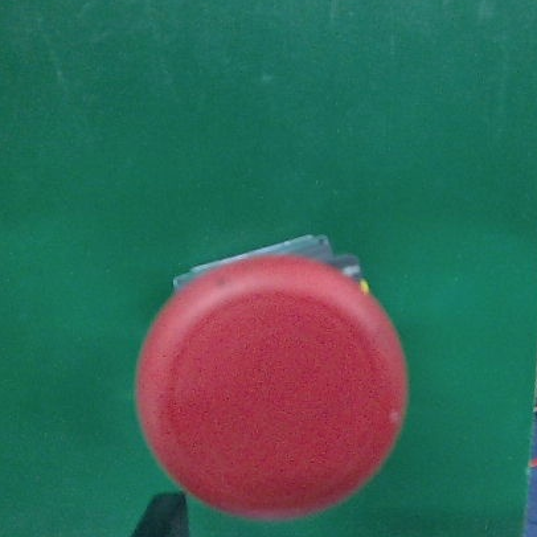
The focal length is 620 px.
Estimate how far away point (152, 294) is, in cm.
15.2
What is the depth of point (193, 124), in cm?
14.8
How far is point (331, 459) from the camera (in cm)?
13.3
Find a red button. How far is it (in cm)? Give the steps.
Pixel: (273, 376)
Edges: (138, 387), (405, 387)
Size in pixels = 405 - 138 = 267 px
Physical size ≈ 6.0 cm
Depth = focal length · physical size / size in pixels = 620 · 6.0 / 267 = 13.9 cm
